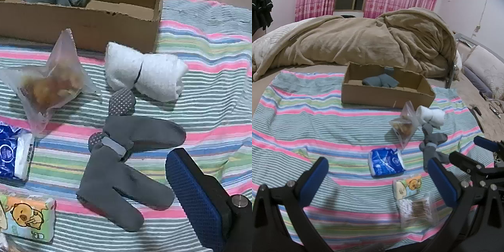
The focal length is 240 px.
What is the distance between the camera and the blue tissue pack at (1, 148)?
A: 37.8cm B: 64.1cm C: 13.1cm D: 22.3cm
D
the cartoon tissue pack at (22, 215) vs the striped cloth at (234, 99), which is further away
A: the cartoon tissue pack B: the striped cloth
B
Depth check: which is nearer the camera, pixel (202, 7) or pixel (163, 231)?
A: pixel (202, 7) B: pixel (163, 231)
B
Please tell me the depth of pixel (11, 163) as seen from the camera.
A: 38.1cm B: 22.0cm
B
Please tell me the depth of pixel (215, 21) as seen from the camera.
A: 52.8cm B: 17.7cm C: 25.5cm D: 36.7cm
D
